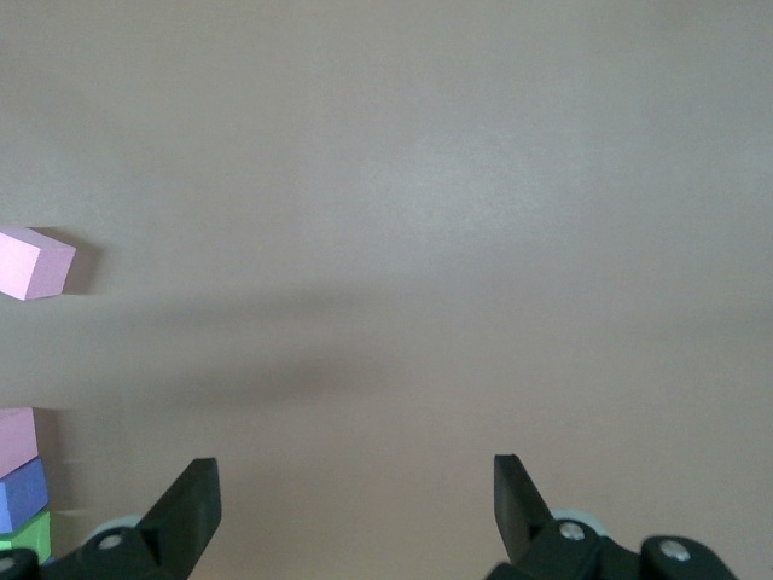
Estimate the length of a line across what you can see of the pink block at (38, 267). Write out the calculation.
Actual span: about 7.2 cm
Edges: (38, 233), (38, 297)
Span in pixels = 297 - 233 = 64 px
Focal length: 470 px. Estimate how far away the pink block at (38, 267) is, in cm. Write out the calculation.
Distance from the camera = focal length * actual span / span in pixels = 470 * 7.2 / 64 = 52.9 cm
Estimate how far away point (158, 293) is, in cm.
55.4
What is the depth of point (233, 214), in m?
0.546
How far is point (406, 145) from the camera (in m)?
0.544
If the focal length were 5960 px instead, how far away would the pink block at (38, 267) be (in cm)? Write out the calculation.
Distance from the camera = focal length * actual span / span in pixels = 5960 * 7.2 / 64 = 670.5 cm
